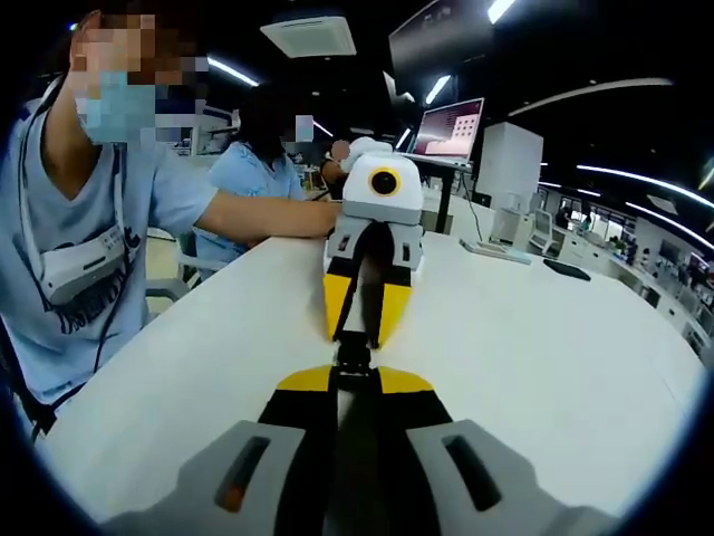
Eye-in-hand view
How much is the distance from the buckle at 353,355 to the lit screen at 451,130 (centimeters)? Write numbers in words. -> eighty centimetres
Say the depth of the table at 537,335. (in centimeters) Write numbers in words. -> eighteen centimetres
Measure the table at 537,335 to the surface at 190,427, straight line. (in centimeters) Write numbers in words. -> twenty-nine centimetres
